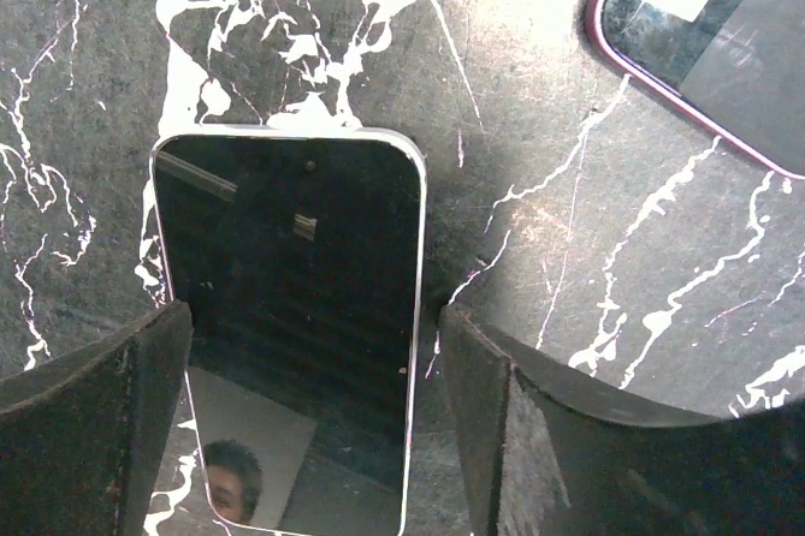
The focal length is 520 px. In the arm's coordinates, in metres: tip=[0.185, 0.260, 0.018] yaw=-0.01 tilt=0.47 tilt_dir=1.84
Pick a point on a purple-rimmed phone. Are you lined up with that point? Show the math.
Purple-rimmed phone: pixel (744, 55)
Going straight down, the gripper lands at: (313, 312)
Offset right in the picture ≈ 0.094 m
Offset up in the picture ≈ 0.071 m
Picture right, in the arm's axes = (cos(yaw), sin(yaw)) = (cos(-0.01), sin(-0.01)) = (1.000, -0.010)
Picture up, in the arm's axes = (-sin(yaw), cos(yaw)) = (0.010, 1.000)
Move = offset right * picture right + offset up * picture up = 0.094 * (1.000, -0.010) + 0.071 * (0.010, 1.000) = (0.095, 0.070) m
Target = tip + move = (0.185, 0.260) + (0.095, 0.070) = (0.280, 0.330) m
Distance to move = sqrt(0.095^2 + 0.070^2) = 0.118 m
Lined up (within 0.02 m)? 0.118 >= 0.02, so no
